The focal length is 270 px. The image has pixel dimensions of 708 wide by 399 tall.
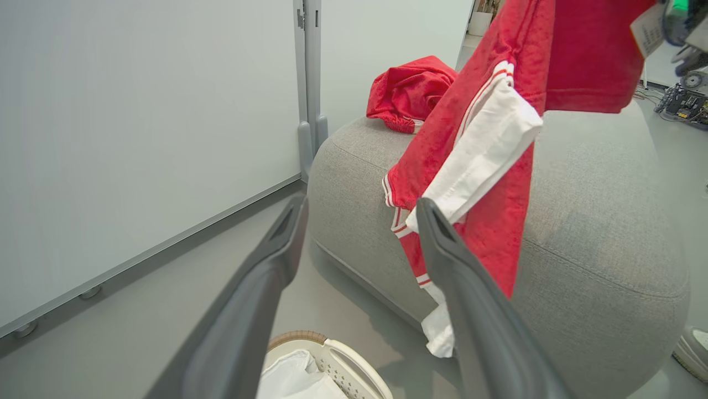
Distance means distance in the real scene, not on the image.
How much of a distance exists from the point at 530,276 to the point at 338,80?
27.38 inches

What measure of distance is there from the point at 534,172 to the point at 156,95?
62.4 cm

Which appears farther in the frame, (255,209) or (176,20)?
(255,209)

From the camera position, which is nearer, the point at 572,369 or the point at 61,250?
the point at 572,369

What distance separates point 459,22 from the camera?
124.0 centimetres

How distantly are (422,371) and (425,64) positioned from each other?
542mm

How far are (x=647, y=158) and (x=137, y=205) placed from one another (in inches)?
37.15

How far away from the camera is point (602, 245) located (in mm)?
294

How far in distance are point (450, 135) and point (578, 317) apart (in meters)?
0.252

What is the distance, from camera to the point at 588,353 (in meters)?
0.287

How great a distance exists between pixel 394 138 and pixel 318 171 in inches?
5.90

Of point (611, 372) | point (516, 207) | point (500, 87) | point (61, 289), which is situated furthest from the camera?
point (61, 289)

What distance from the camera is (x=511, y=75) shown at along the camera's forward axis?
0.183m

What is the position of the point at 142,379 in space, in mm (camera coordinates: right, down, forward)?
(-367, 327, 434)

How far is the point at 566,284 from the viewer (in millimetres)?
292

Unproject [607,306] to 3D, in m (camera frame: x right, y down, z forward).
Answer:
(0.270, 0.126, 0.275)

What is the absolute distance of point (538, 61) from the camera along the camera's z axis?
0.182 metres

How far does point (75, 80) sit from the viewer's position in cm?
36.7

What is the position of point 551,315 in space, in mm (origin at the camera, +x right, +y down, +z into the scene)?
(226, 145, 301)

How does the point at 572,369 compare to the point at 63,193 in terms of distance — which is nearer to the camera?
the point at 572,369

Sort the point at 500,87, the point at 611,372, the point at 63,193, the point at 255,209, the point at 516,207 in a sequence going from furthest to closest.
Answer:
the point at 255,209 → the point at 63,193 → the point at 611,372 → the point at 516,207 → the point at 500,87

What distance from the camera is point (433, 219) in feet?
0.305

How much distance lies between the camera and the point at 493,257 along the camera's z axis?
21.2cm
